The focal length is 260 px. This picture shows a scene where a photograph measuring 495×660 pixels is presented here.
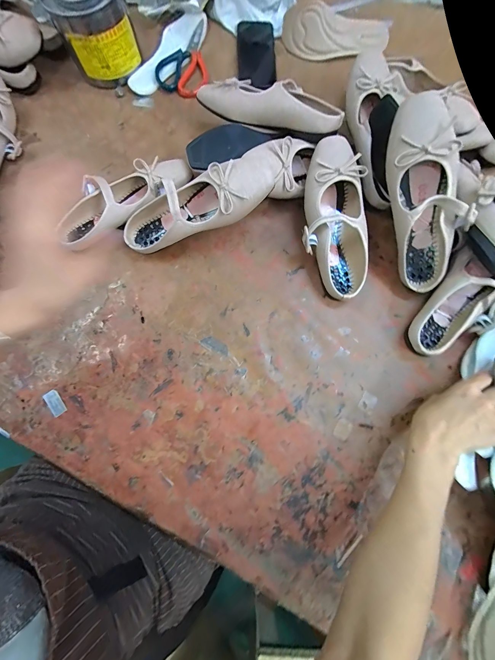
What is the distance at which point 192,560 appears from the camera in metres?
0.410

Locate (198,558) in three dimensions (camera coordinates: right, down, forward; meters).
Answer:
(-0.080, 0.370, 0.419)

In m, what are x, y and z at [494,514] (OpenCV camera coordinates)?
(0.318, 0.238, 0.335)

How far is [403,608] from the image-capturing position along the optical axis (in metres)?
0.235

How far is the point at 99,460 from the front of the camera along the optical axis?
37.4cm

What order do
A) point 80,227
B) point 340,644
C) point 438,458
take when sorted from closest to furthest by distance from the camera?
1. point 340,644
2. point 438,458
3. point 80,227

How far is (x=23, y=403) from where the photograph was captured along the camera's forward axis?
0.395m

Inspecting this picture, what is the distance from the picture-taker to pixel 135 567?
1.198 feet

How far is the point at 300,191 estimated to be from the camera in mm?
421

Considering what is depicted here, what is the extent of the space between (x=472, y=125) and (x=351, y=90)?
0.647 feet

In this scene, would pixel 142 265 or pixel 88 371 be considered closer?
pixel 88 371

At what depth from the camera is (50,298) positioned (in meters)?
0.260

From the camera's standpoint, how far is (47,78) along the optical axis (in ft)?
1.782

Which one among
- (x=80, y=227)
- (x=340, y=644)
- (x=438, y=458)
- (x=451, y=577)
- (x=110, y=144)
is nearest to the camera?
(x=340, y=644)

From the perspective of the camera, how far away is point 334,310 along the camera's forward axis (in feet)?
1.372

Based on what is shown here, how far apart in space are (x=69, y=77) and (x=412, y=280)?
792 millimetres

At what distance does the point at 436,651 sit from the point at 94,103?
101.4 cm

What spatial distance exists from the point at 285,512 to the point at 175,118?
0.711 m

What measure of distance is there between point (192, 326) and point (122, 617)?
1.304 feet

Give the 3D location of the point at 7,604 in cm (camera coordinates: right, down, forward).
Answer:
(-17.8, 20.3, 19.2)

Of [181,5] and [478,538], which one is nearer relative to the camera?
[478,538]

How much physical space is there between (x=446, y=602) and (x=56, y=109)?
103.1cm

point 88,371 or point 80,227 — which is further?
point 80,227
